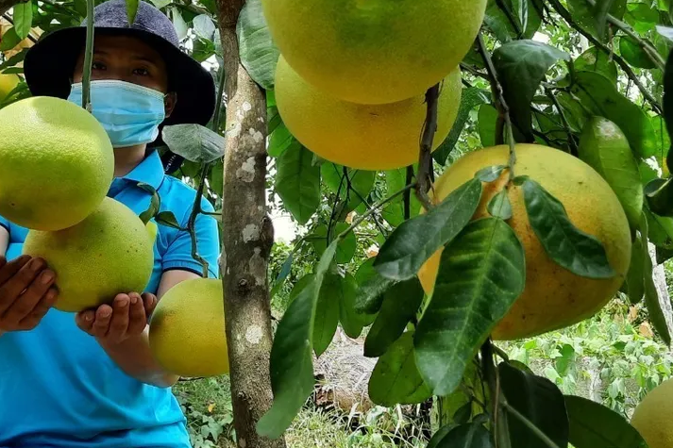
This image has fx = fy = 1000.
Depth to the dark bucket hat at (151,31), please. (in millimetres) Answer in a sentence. In this image, the depth of the dark bucket hat at (151,31) is roughly 1700 mm.
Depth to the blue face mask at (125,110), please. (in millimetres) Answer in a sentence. In this image, the depth of the blue face mask at (125,110) is roughly 1659 mm.
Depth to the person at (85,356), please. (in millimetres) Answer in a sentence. In this image, the depth of the person at (85,356) is roughly 1760 mm.
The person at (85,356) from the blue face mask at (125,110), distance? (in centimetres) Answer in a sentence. Taking depth into account, the person at (85,356) and the blue face mask at (125,110) are 44.7 cm apart.
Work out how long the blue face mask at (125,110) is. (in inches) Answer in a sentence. From one end to the other, the blue face mask at (125,110) is roughly 6.1 in.
